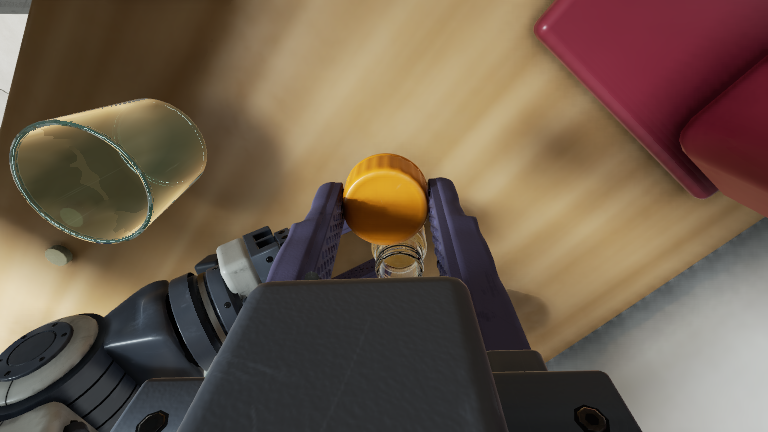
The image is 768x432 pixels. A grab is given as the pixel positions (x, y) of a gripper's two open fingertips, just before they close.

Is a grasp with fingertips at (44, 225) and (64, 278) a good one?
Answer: Yes

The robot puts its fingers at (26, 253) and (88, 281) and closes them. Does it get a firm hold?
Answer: No

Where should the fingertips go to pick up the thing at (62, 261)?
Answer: [[42, 238], [79, 267]]

